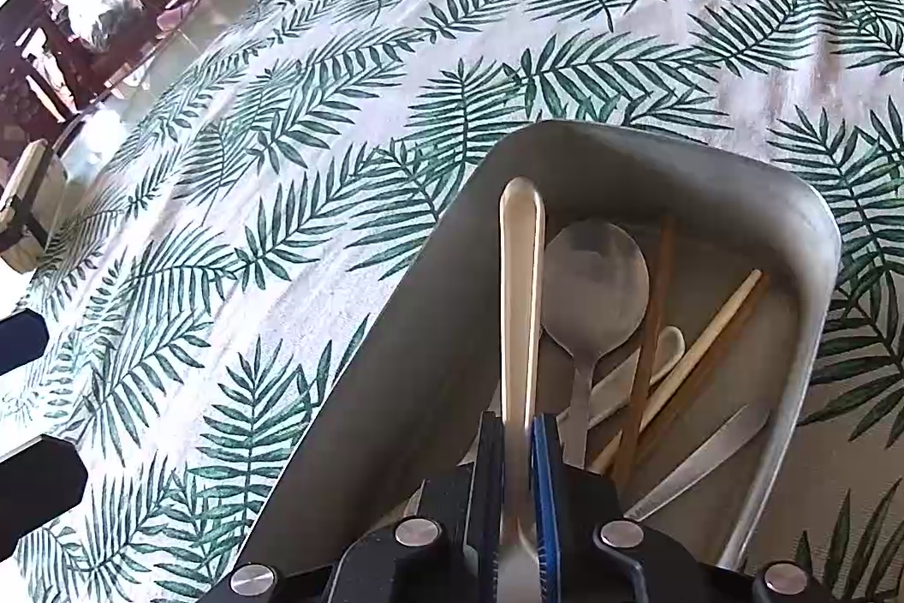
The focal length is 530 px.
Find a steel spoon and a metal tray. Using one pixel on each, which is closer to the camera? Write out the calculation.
Steel spoon: pixel (596, 280), depth ≈ 18.8 cm
Metal tray: pixel (818, 237), depth ≈ 14.2 cm
Compare the depths: 14.2 < 18.8
Closer: metal tray
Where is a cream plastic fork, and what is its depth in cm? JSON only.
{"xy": [520, 271], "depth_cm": 13.9}
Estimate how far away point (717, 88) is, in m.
0.25
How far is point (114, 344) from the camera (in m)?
0.28
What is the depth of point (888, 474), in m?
0.14
